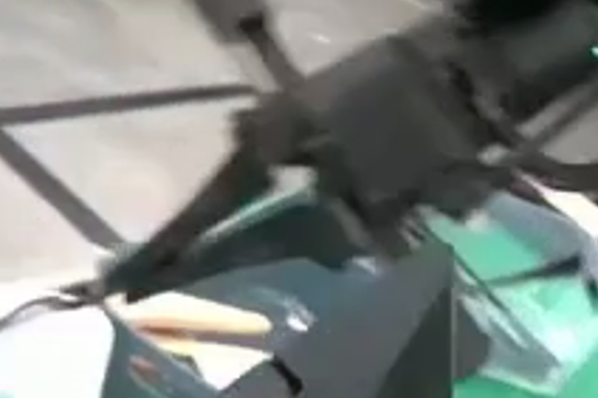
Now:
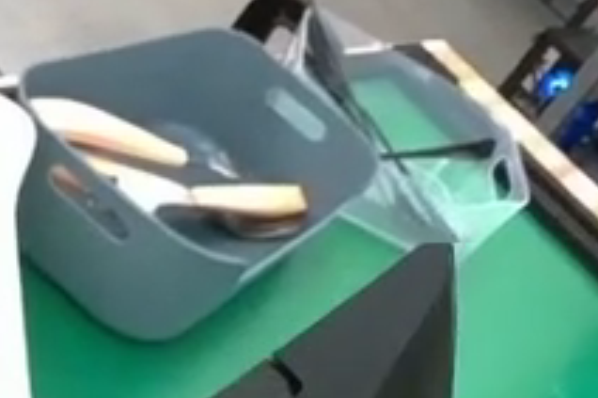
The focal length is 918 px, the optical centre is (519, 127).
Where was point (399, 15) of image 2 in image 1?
hidden
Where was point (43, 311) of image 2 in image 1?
out of view
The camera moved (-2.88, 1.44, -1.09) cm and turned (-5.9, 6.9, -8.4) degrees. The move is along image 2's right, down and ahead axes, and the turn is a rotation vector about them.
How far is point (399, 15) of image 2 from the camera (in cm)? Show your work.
In image 1: hidden, so can't triangulate
Depth by eye ≈ 355.6 cm
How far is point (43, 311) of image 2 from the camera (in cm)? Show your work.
In image 1: out of view, so can't triangulate
Depth by eye ≈ 43.2 cm
